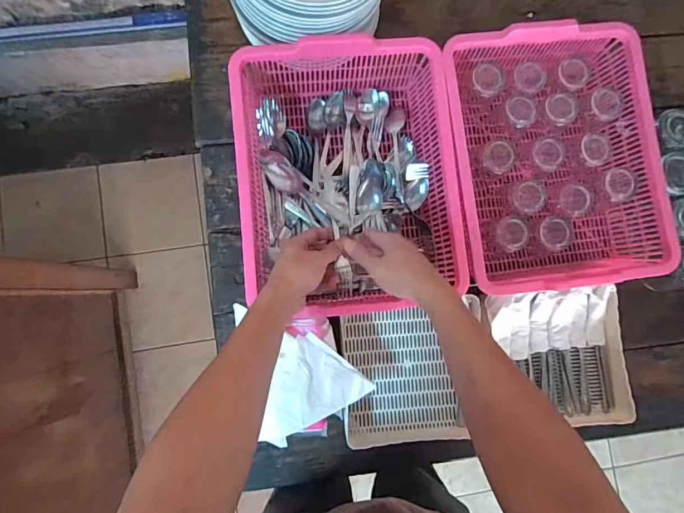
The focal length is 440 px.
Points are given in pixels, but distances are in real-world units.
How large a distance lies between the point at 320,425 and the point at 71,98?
1.352 meters

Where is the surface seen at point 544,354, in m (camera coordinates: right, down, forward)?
(0.323, 0.156, 0.696)

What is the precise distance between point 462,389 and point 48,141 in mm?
1551

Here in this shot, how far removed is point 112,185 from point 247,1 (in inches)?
38.64

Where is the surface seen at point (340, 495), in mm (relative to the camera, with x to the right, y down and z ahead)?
(-2, 381, 706)

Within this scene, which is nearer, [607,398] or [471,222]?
[471,222]

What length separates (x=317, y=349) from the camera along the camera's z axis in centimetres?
61.0

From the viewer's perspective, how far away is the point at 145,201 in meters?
1.388

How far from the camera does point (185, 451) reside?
0.358 metres

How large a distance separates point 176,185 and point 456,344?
1171mm

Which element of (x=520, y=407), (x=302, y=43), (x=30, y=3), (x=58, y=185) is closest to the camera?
(x=520, y=407)

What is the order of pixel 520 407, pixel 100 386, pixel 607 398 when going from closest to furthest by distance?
1. pixel 520 407
2. pixel 607 398
3. pixel 100 386

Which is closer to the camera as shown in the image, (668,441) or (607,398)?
(607,398)

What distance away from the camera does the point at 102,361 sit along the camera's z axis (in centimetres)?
107.6

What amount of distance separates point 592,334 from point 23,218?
1531 millimetres

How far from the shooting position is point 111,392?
108.6 centimetres

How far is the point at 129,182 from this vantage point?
138.6 cm

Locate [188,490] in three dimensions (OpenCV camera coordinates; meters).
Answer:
(-0.119, 0.181, 0.343)

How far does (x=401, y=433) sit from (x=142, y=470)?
1.272 feet

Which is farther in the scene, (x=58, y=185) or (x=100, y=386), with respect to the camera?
(x=58, y=185)

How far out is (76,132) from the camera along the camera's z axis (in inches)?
56.88

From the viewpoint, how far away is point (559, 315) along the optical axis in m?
0.683

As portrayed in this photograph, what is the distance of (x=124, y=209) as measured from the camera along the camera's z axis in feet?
4.552
